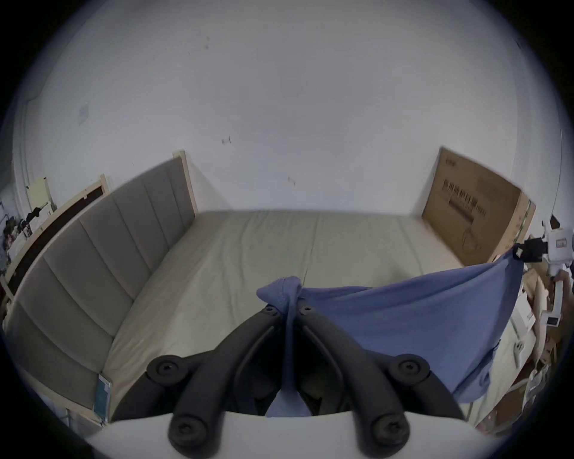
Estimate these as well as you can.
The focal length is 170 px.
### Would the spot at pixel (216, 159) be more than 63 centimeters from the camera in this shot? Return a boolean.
true

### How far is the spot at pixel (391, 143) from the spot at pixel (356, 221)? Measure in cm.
47.1

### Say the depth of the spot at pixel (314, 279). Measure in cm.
54.8

